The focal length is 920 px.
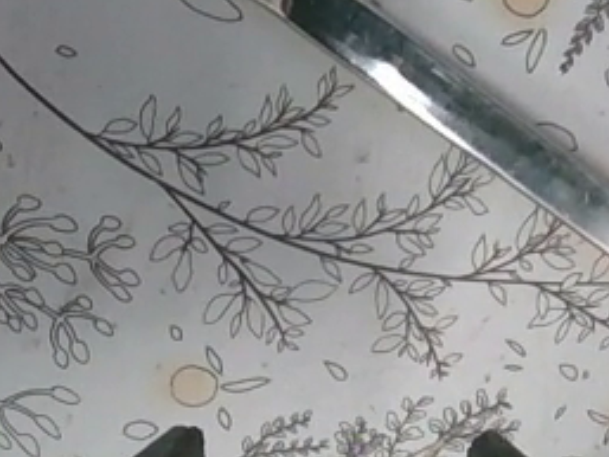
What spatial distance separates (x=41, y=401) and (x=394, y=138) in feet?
0.265

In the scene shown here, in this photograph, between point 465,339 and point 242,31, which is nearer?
point 242,31

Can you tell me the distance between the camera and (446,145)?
0.168m

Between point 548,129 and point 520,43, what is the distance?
1.7 centimetres

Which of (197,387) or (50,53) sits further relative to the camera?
(197,387)

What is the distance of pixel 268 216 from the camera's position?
16.7cm

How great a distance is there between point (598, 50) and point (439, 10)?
3.1 cm

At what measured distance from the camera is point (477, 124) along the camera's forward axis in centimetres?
16.5

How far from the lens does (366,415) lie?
18.3cm

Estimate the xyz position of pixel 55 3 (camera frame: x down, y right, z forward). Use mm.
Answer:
(-35, -39, 151)

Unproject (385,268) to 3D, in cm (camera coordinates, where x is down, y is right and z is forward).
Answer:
(0.8, 1.5, 17.4)

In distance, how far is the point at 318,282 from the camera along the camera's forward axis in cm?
17.3

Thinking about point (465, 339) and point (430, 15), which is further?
point (465, 339)

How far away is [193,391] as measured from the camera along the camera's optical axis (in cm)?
17.6

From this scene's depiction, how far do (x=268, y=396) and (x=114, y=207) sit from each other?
1.86 inches

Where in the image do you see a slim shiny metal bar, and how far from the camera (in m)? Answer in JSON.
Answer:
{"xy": [503, 143], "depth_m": 0.167}

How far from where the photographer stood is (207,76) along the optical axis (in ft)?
0.518

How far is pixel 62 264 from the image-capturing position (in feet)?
0.538
